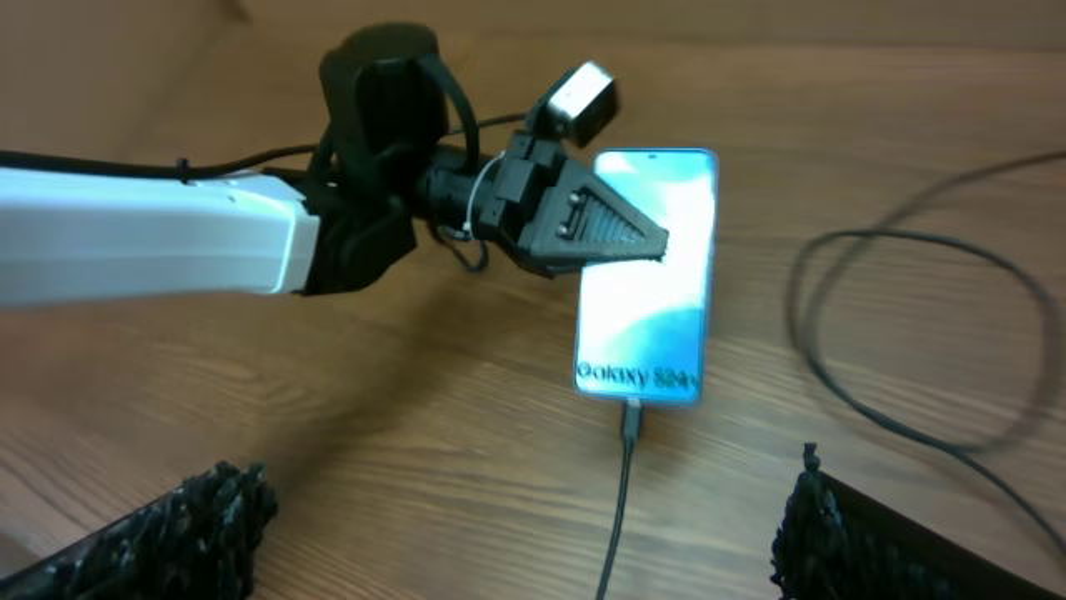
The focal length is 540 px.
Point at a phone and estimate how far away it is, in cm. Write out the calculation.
Location: (645, 297)
Opposite edges: (637, 398), (656, 149)
Size in pixels = √((656 − 637)² + (398 − 149)²) = 250 px
Real size ≈ 15.2 cm
Depth = focal length × real size / size in pixels = 540 × 15.2 / 250 = 32.8 cm
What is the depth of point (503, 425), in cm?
48.5
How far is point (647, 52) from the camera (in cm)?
66.0
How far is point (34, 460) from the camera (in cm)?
59.4
